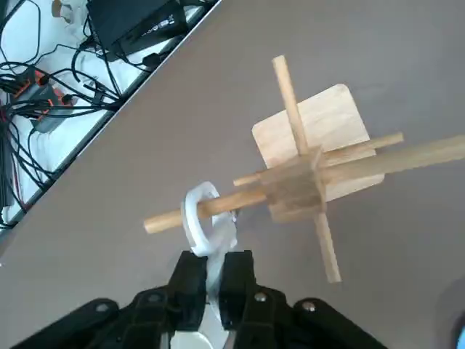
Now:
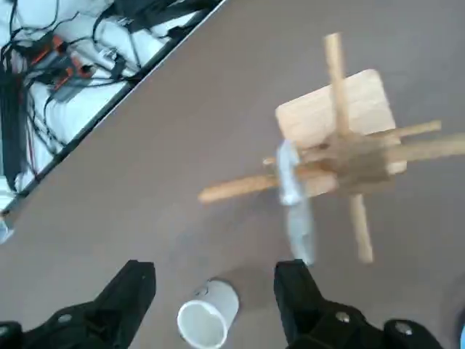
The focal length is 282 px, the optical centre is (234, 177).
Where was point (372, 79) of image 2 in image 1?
[343, 94]
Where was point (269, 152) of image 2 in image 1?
[249, 171]
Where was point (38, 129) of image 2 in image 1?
[23, 161]
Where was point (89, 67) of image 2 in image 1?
[71, 97]
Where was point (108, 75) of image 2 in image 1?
[90, 103]
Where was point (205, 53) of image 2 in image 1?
[181, 77]
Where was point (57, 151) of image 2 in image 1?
[43, 180]
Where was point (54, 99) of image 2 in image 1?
[37, 130]
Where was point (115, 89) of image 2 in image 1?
[96, 116]
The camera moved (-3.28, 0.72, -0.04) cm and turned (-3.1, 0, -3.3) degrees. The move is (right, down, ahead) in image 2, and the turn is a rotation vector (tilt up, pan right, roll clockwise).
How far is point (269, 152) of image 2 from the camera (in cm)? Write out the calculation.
Same point in image 1: (249, 171)
Lens distortion: small
Corrected for the turn = (249, 171) rotated by (3.1, 0, 3.3) degrees = (250, 157)
Shift in x = 250 - 269 = -19 px
Pixels from centre = 250 - 234 = 16 px
Depth = (focal length · move right - pixels from centre · move ahead) / shift = (282 · (-3.28) - 16 · (-0.04)) / (-19) = (-924.96 - (-0.64)) / (-19) = -924.32 / (-19) = 48.6 cm
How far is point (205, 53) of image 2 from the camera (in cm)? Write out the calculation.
Same point in image 1: (181, 77)
Lens distortion: small
Corrected for the turn = (181, 77) rotated by (3.1, 0, 3.3) degrees = (186, 56)
Shift in x = 186 - 205 = -19 px
Pixels from centre = 186 - 234 = -48 px
Depth = (focal length · move right - pixels from centre · move ahead) / shift = (282 · (-3.28) - (-48) · (-0.04)) / (-19) = (-924.96 - 1.92) / (-19) = -926.88 / (-19) = 48.8 cm
